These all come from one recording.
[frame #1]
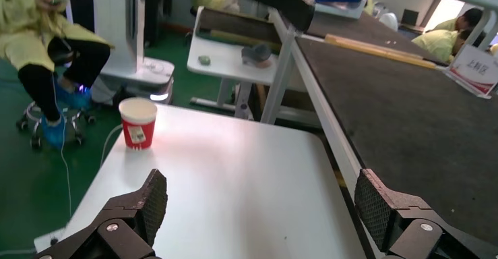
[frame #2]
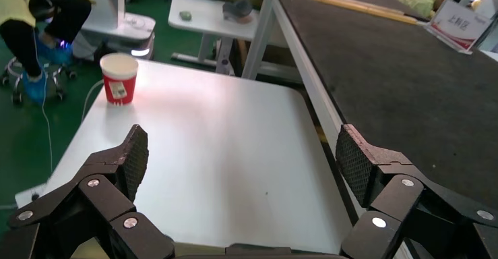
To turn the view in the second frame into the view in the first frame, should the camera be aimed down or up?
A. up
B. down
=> A
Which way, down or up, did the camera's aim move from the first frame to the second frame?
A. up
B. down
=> B
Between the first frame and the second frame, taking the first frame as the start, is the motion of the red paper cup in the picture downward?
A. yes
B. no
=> B
